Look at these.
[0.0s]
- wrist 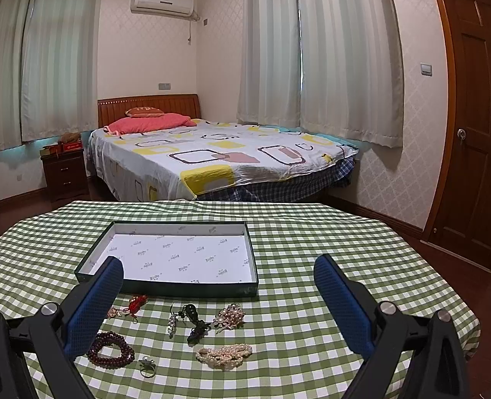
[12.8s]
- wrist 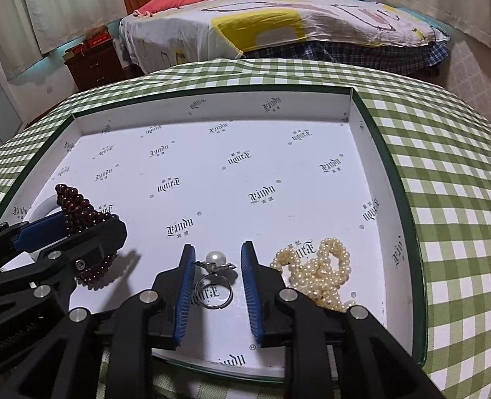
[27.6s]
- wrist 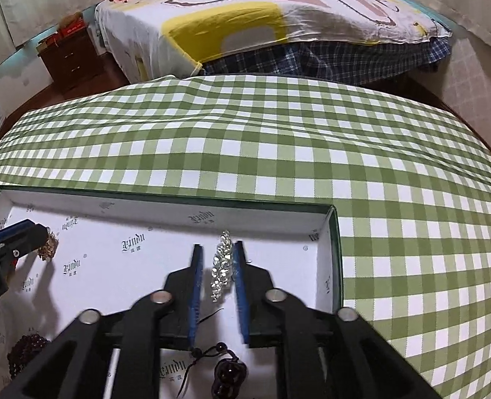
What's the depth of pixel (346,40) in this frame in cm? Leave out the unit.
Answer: 43.3
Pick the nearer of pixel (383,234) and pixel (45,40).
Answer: pixel (383,234)
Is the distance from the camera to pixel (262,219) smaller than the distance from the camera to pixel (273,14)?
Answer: yep
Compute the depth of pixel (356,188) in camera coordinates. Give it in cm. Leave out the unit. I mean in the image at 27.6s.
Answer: 16.6
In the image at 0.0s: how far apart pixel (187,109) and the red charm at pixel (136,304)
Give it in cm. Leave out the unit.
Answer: 300.5
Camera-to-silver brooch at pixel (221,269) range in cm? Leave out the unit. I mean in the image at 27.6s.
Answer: 13.8
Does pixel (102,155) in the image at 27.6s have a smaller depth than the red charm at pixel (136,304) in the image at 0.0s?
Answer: yep
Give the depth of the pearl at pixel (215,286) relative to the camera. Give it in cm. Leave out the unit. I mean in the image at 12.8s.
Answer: 12.3
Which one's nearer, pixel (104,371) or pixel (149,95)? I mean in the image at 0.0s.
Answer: pixel (104,371)
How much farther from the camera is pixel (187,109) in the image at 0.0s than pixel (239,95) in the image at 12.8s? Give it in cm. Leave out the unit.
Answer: 272.8
